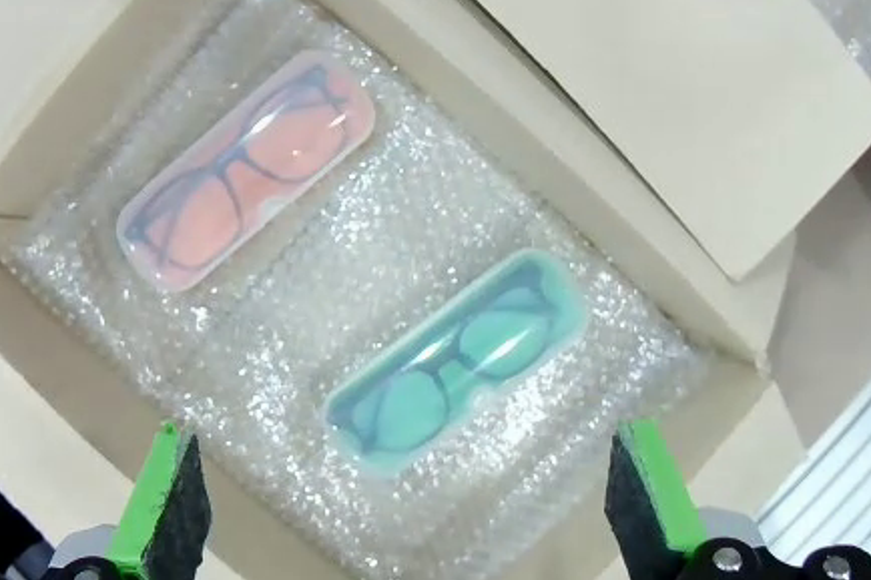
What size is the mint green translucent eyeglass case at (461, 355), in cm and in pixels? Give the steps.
True size ≈ 14.9 cm
Opposite edges: (345, 440), (569, 277)
Apparent size = √((569 − 345)² + (440 − 277)²) = 277 px
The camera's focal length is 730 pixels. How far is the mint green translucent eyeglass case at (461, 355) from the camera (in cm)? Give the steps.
Depth = focal length × true size ÷ apparent size = 730 × 14.9 ÷ 277 = 39.3 cm
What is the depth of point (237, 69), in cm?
42.2
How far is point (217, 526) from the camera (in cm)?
35.0
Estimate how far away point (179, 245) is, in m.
0.424
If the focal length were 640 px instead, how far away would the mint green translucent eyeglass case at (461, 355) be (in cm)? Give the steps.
Depth = focal length × true size ÷ apparent size = 640 × 14.9 ÷ 277 = 34.4 cm
